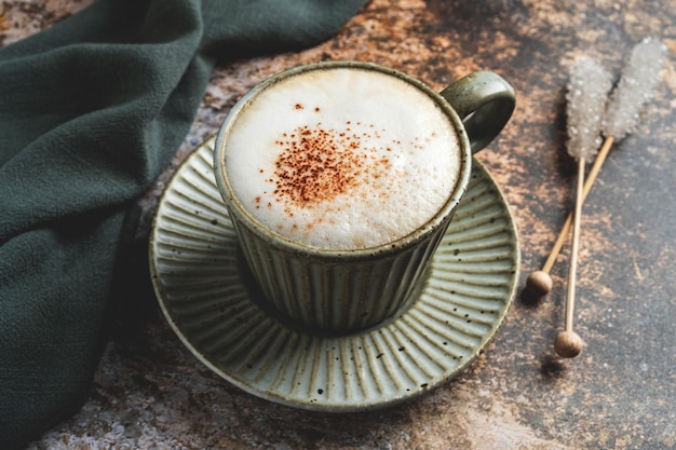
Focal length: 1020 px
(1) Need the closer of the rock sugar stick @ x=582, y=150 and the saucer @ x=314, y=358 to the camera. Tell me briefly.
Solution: It looks like the saucer is nearer.
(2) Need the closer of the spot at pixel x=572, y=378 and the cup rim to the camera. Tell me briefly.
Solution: It looks like the cup rim is nearer.
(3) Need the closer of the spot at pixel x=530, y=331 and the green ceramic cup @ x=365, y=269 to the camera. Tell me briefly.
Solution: It looks like the green ceramic cup @ x=365, y=269 is nearer.
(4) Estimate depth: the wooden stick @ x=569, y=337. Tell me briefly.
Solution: The wooden stick @ x=569, y=337 sits about 16.1 in away.
